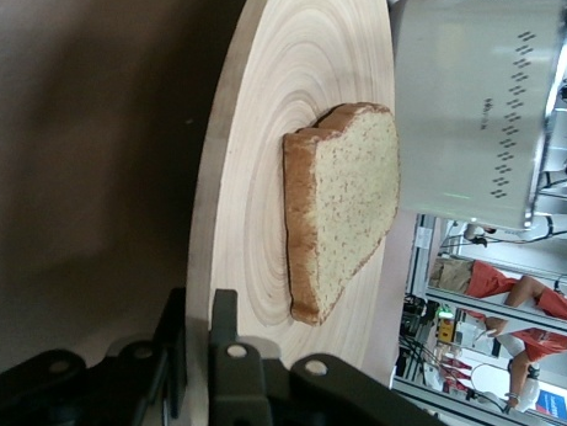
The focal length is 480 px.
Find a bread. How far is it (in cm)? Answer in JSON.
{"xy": [346, 207], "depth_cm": 27.4}
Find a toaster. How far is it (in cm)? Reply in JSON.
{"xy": [474, 124], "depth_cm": 49.1}
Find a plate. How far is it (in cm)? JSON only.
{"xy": [277, 100], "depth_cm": 22.2}
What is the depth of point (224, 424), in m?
0.09
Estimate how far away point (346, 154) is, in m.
0.26
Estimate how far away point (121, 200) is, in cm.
18.5
